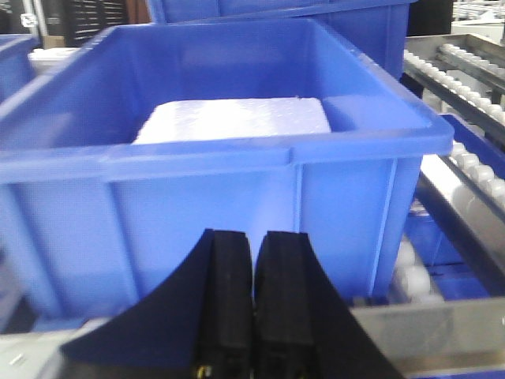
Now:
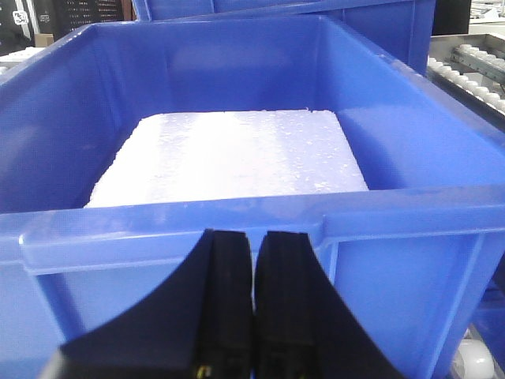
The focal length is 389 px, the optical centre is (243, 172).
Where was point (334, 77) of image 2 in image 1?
[320, 70]
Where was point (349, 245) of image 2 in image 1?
[310, 167]
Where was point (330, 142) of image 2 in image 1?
[313, 121]
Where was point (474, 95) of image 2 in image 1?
[449, 88]
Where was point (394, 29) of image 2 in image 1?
[372, 30]
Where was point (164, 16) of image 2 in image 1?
[177, 20]
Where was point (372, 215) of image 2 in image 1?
[320, 146]
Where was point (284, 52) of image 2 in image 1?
[278, 50]
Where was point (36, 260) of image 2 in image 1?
[113, 172]
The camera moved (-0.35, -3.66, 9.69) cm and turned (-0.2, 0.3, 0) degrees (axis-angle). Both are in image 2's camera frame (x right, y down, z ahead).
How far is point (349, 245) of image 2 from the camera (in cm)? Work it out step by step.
Match in image 1: (310, 167)
Lens distortion: small
With the camera's turn undone = (310, 167) rotated by (0.2, -0.3, 0) degrees = (308, 166)
Disparity in y = 166 − 245 = -79 px
Pixels from centre = 166 − 172 = -6 px
Depth = (focal length × move down − pixels from centre × move ahead) ÷ disparity = (389 × (-3.66) − (-6) × 9.69) ÷ (-79) = (-1423.74 − (-58.14)) ÷ (-79) = -1365.6 ÷ (-79) = 17.3 cm
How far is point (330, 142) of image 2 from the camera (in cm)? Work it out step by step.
Match in image 1: (313, 121)
Lens distortion: small
With the camera's turn undone = (313, 121) rotated by (0.2, -0.3, 0) degrees = (311, 120)
Disparity in y = 120 − 142 = -22 px
Pixels from centre = 120 − 172 = -52 px
Depth = (focal length × move down − pixels from centre × move ahead) ÷ disparity = (389 × (-3.66) − (-52) × 9.69) ÷ (-22) = (-1423.74 − (-503.88)) ÷ (-22) = -919.86 ÷ (-22) = 41.8 cm
